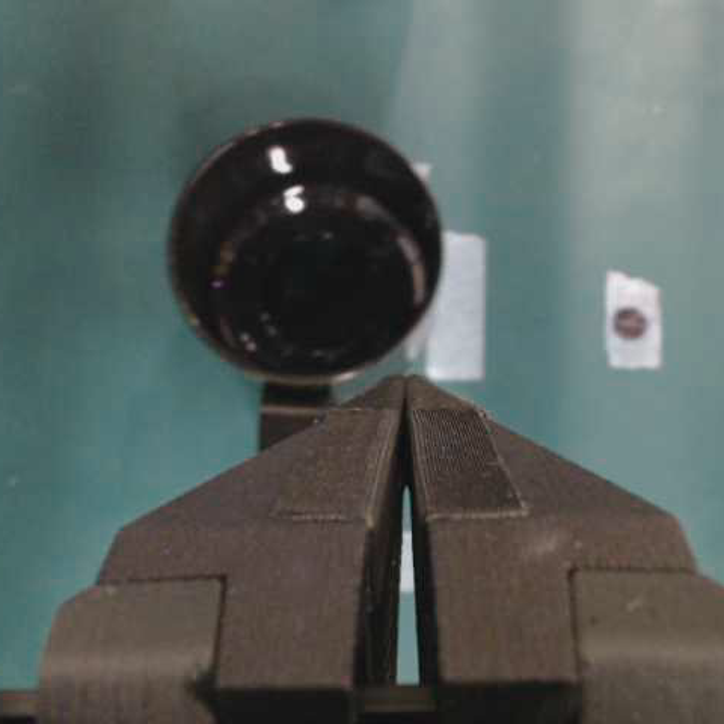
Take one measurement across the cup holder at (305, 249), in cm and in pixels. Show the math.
Physical size ≈ 7.7 cm
Edges: (229, 145), (382, 356)
Apparent size = sqrt((382 - 229)^2 + (356 - 145)^2) = 261 px
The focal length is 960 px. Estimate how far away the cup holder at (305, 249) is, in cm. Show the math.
Depth = focal length * physical size / apparent size = 960 * 7.7 / 261 = 28.3 cm
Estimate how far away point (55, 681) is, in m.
0.068
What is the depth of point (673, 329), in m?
0.308
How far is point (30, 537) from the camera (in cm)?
29.5
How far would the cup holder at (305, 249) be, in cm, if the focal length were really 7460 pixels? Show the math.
Depth = focal length * physical size / apparent size = 7460 * 7.7 / 261 = 220.1 cm
